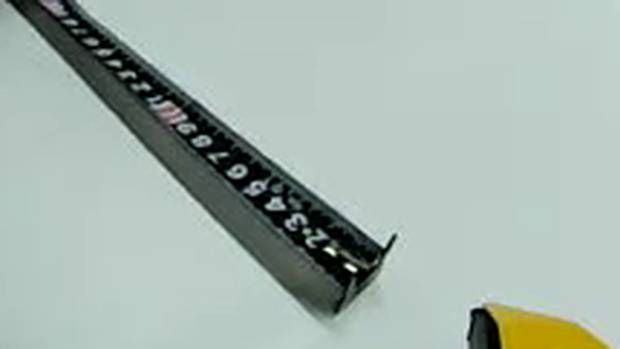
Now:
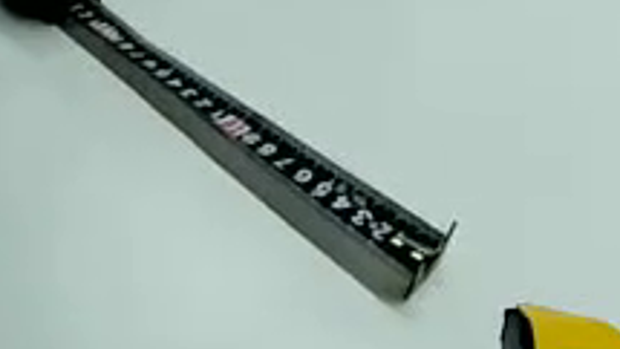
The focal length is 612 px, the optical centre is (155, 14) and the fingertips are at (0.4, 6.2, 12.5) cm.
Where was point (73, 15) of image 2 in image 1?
out of view
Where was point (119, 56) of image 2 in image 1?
[62, 31]
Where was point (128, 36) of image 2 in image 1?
[73, 11]
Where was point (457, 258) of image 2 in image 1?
[392, 274]
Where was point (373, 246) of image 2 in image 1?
[304, 254]
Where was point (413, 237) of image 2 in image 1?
[348, 247]
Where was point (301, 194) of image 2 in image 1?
[232, 191]
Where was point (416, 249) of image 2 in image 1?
[351, 261]
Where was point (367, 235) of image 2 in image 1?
[299, 241]
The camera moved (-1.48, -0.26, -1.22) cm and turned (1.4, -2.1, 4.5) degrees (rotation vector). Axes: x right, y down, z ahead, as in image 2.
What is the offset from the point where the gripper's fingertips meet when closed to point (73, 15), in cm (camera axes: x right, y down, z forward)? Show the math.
Same point in image 1: out of view, so can't triangulate
Depth by eye ≈ 33.3 cm
Right of the camera = (x - centre x) * depth / focal length = (73 - 155) * 33.3 / 612 = -4.5 cm
Down from the camera = (y - centre y) * depth / focal length = (15 - 14) * 33.3 / 612 = 0.1 cm
Offset = (right, down, depth) - fingertips = (-4.5, 0.1, 33.3) - (0.4, 6.2, 12.5) = (-4.9, -6.1, 20.8) cm
Between the fingers? no
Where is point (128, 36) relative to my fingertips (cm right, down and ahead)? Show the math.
Same point in image 1: (73, 11)
Lens distortion: small
Corrected for the turn = (73, 11) rotated by (-1.4, 2.1, -4.5) degrees = (96, 31)
Shift in x = 96 - 128 = -32 px
Pixels from centre = 96 - 155 = -59 px
Depth = (focal length * move right - pixels from centre * move ahead) / shift = (612 * (-1.48) - (-59) * (-1.22)) / (-32) = (-905.76 - 71.98) / (-32) = -977.74 / (-32) = 30.6 cm
Right of the camera = (x - centre x) * depth / focal length = (128 - 155) * 30.6 / 612 = -1.4 cm
Down from the camera = (y - centre y) * depth / focal length = (36 - 14) * 30.6 / 612 = 1.1 cm
Offset = (right, down, depth) - fingertips = (-1.4, 1.1, 30.6) - (0.4, 6.2, 12.5) = (-1.8, -5.1, 18.1) cm
Between the fingers? no
